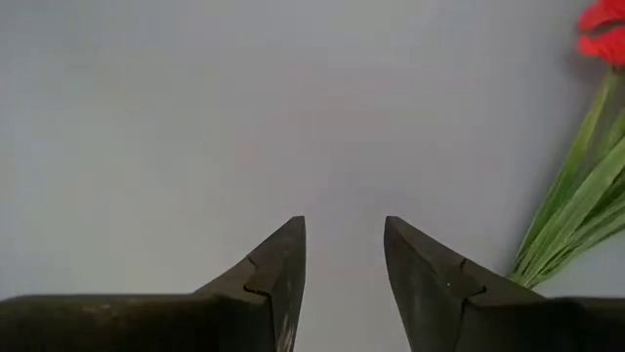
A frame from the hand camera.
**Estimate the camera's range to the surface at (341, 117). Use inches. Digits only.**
7.5

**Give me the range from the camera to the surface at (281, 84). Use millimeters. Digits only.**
198

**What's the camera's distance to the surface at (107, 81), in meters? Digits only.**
0.231

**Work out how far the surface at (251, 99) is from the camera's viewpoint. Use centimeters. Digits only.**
20.5

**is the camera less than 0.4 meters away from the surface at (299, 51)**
Yes

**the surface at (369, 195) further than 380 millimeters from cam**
No

